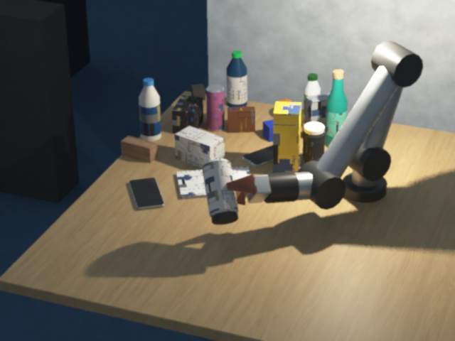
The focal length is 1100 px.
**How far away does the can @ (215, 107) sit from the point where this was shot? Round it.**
11 feet

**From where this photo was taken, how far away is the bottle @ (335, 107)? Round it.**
10 feet

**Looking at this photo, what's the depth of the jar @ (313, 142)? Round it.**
10 feet

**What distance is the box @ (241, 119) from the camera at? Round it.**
11 feet

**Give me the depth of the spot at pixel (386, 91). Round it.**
9 feet

